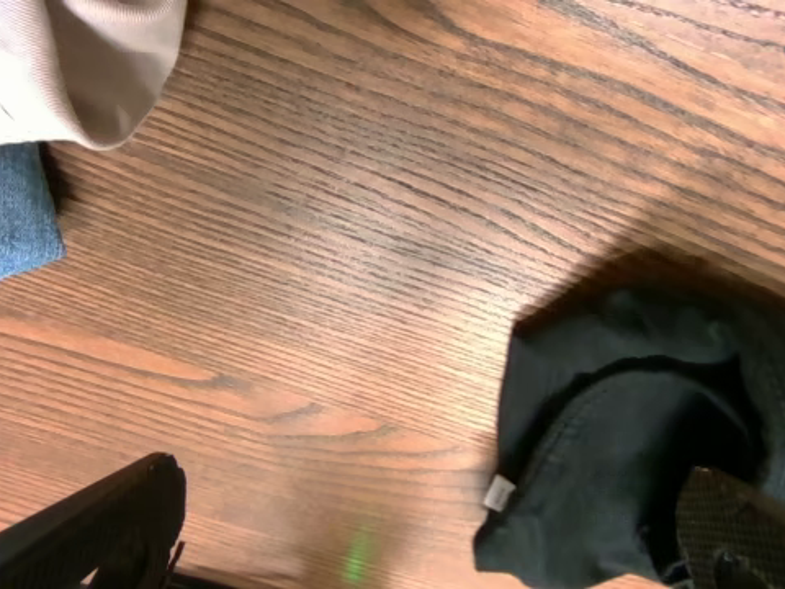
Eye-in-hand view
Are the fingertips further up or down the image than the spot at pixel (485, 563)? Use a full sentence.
The fingertips are further up in the image.
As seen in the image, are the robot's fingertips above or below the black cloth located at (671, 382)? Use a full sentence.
The robot's fingertips appear below the black cloth located at (671, 382) in the image.
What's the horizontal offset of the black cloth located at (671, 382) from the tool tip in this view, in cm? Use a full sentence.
The side-to-side move that centers the gripper on the black cloth located at (671, 382) is 7.5 cm to the right.
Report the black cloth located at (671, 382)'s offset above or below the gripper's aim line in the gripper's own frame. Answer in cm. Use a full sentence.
The gripper's vertical error to the black cloth located at (671, 382), expressed in its own frame, is 2.5 cm down.
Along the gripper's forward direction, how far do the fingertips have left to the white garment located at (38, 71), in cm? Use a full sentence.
Moving straight along its axis, the tool tip reaches the level of the white garment located at (38, 71) after 3.3 cm.
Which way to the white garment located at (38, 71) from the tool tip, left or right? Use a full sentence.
To bring the tool in line with the white garment located at (38, 71), nudge it left.
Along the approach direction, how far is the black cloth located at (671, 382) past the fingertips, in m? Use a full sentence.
Only counting the approach direction, the black cloth located at (671, 382) is forward of the fingertip plane by 0.067 m.
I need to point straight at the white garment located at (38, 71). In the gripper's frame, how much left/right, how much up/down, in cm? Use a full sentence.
Aligning the claw with the white garment located at (38, 71) in the gripper frame takes 7.2 cm to the left and 6.7 cm up.
